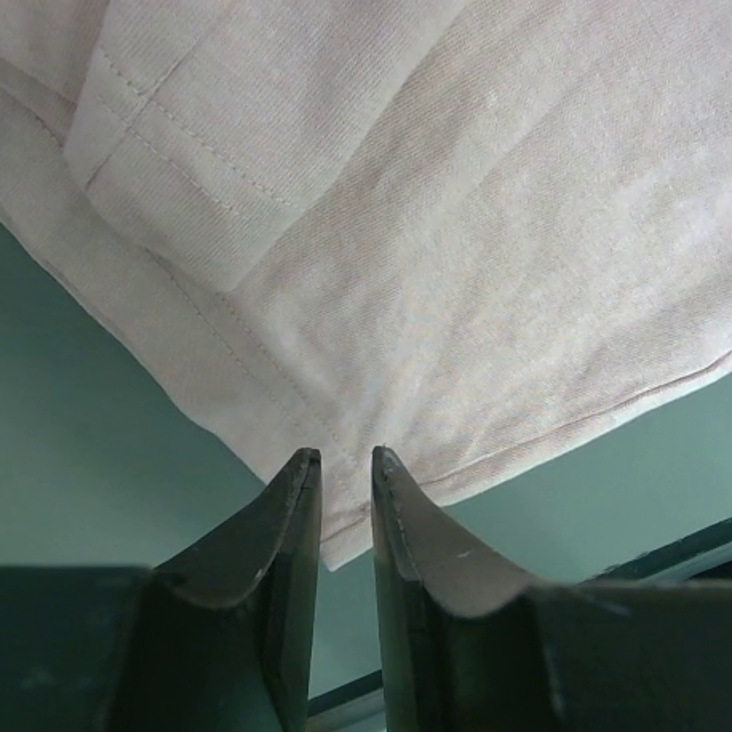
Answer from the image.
Work out how far left or right the cloth at (454, 232) is from the claw.
Best guess: 2.5 centimeters to the right.
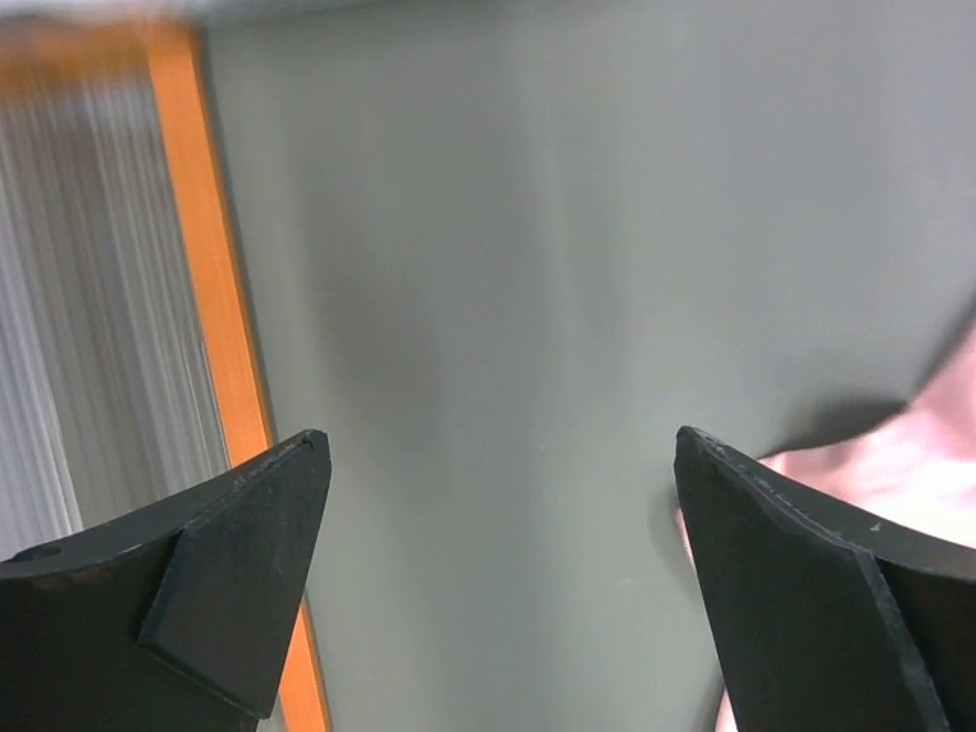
Work out how far left or right the pink cloth at (906, 471) is from the claw.
Best guess: 17.7 centimeters to the right.
